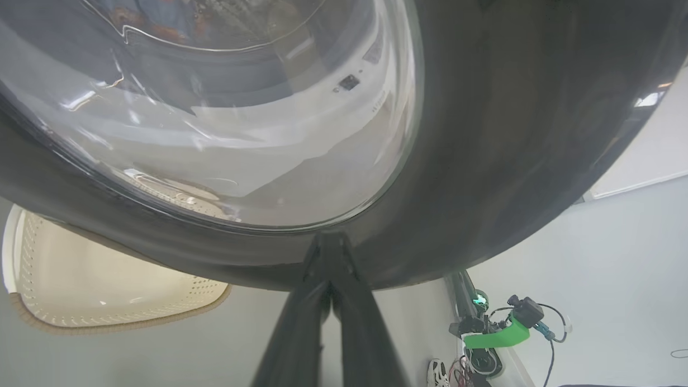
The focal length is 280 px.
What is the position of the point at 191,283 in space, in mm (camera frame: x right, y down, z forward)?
(-301, 180, 533)

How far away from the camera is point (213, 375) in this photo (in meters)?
0.50

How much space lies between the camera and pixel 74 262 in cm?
41.8

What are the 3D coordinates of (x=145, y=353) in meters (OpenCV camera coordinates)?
(-0.334, 0.270, 0.442)

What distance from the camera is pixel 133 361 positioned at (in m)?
0.43

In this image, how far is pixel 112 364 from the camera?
1.334ft

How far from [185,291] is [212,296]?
6.8 cm

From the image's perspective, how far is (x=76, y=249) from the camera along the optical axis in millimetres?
425

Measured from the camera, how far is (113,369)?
404mm

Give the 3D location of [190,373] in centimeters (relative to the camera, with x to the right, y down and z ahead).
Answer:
(-27.4, 32.5, 47.6)

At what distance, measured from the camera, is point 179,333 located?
490 mm

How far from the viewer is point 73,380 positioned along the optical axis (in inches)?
14.40

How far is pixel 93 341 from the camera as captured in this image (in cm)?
40.1
